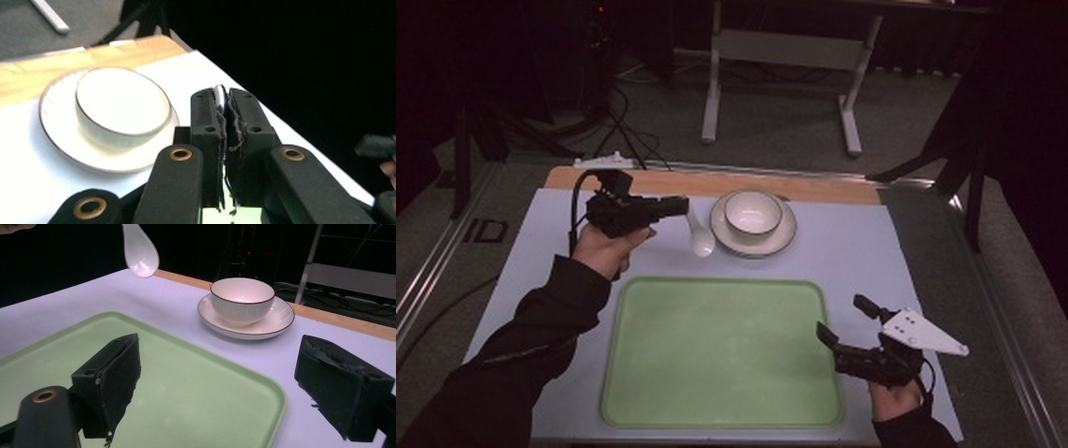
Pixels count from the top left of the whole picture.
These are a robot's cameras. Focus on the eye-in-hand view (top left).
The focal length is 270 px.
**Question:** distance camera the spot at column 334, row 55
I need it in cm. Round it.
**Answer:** 110

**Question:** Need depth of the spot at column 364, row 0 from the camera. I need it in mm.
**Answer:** 972

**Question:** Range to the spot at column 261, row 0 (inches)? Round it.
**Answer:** 47

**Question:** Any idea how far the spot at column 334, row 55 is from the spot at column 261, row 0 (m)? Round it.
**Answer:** 0.40

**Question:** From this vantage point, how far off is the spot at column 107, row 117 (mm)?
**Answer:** 338

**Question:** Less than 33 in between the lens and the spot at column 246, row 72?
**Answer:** No

